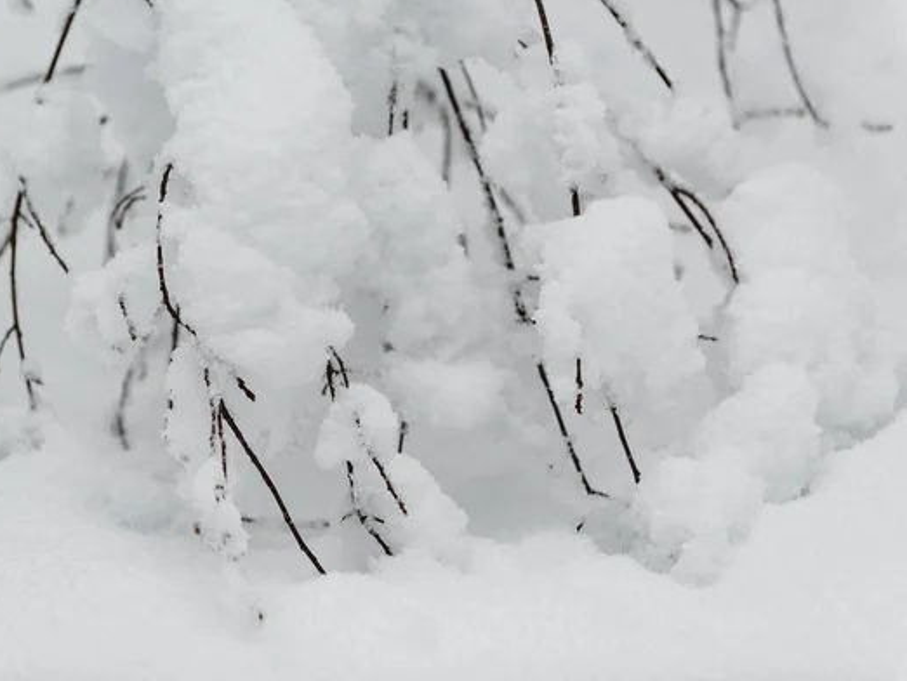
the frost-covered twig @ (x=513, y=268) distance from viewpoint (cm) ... 140.6
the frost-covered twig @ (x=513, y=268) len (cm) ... 36.0
